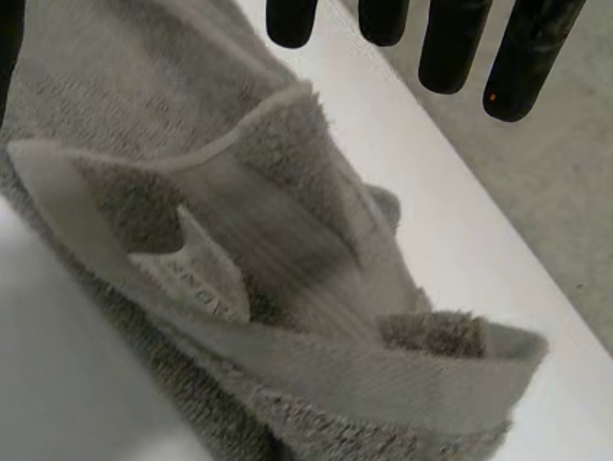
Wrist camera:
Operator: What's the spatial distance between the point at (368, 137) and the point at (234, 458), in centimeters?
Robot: 33.2 cm
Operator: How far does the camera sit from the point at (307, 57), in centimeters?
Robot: 48.7 cm
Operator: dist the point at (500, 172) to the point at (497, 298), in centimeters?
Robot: 21.5 cm
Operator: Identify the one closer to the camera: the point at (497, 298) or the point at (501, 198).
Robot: the point at (497, 298)
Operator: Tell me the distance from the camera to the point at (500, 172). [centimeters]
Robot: 64.7 cm
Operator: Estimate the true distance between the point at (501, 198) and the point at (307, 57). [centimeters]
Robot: 29.3 cm
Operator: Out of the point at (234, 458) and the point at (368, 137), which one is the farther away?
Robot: the point at (368, 137)
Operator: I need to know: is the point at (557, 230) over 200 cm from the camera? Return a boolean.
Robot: false
